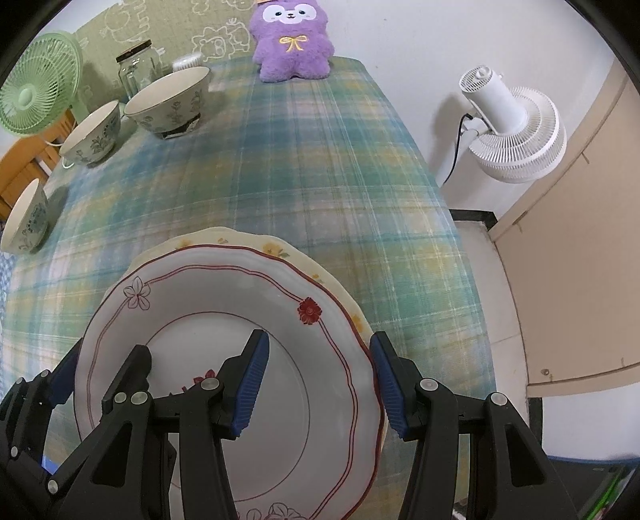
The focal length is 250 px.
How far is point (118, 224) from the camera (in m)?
0.201
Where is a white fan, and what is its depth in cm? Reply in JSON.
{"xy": [510, 138], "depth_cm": 35.2}
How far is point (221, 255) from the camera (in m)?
0.125
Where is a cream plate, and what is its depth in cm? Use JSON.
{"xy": [305, 457], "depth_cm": 9.9}
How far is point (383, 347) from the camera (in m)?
0.098
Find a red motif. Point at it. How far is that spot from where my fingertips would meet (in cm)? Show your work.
Where the fingertips would meet: pixel (320, 342), depth ~ 12.9 cm
Red motif: pixel (310, 311), depth ~ 11.5 cm
Ahead = object depth - fingertip depth = 11.5 - 12.9 = -1.4 cm
Right of the fingertips ~ -0.5 cm
Down from the fingertips ~ -1.9 cm
Distance = sqrt(ahead**2 + right**2 + down**2) = sqrt((-1.4)**2 + (-0.5)**2 + (-1.9)**2) = 2.4 cm
